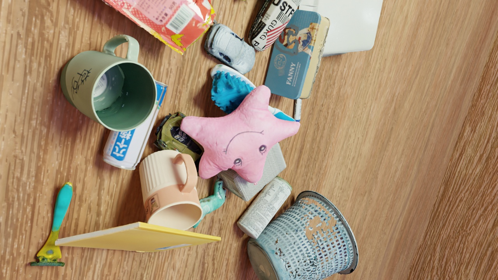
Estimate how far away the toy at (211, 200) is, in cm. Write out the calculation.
Opposite edges: (224, 188), (192, 226)
Physical size ≈ 9.8 cm
Apparent size = √((224 - 192)² + (226 - 188)²) = 50 px
Focal length ≈ 360 px
Distance from the camera = focal length · physical size / apparent size = 360 · 9.8 / 50 = 70.6 cm
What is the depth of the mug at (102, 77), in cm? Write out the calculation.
Opposite edges: (89, 50), (128, 130)
Physical size ≈ 11.1 cm
Apparent size = √((128 - 89)² + (130 - 50)²) = 89 px
Distance from the camera = focal length · physical size / apparent size = 360 · 11.1 / 89 = 44.9 cm
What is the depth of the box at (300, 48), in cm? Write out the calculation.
Opposite edges: (308, 10), (284, 97)
Physical size ≈ 18.0 cm
Apparent size = √((308 - 284)² + (97 - 10)²) = 90 px
Distance from the camera = focal length · physical size / apparent size = 360 · 18.0 / 90 = 72.0 cm
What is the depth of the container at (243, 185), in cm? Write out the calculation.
Opposite edges: (225, 187), (284, 158)
Physical size ≈ 13.1 cm
Apparent size = √((284 - 225)² + (187 - 158)²) = 66 px
Distance from the camera = focal length · physical size / apparent size = 360 · 13.1 / 66 = 71.5 cm
